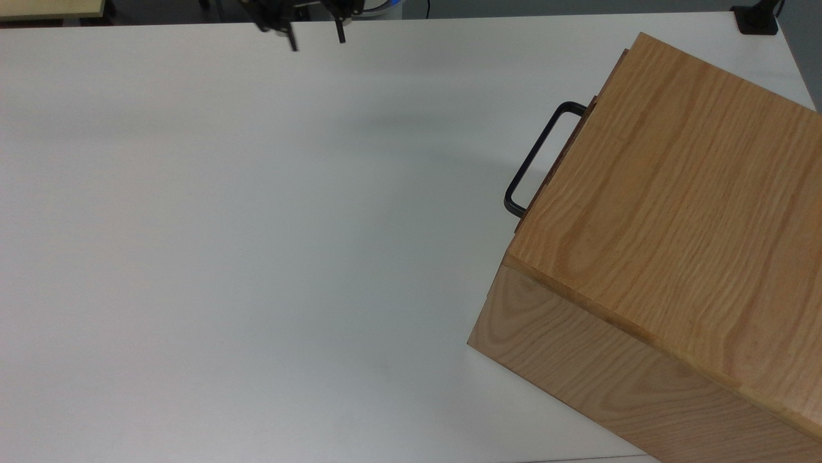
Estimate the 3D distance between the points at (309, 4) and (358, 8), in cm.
5.5
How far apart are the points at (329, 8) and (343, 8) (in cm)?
2.7
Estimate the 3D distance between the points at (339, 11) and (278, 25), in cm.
7.1
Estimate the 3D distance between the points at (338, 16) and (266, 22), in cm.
8.0
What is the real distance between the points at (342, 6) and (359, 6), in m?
0.02
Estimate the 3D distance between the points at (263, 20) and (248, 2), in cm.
3.1
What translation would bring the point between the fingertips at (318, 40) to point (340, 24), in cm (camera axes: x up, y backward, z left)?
0.9, 2.8, -3.0
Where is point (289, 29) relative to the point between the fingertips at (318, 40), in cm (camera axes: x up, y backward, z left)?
0.1, 3.8, 2.6
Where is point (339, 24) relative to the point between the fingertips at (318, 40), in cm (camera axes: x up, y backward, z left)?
0.7, 3.4, -3.0
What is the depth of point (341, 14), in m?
0.64
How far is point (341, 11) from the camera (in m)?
0.63
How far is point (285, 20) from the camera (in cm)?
62.9
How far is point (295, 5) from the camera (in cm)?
60.4
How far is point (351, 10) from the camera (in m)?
0.64
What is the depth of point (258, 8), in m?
0.61
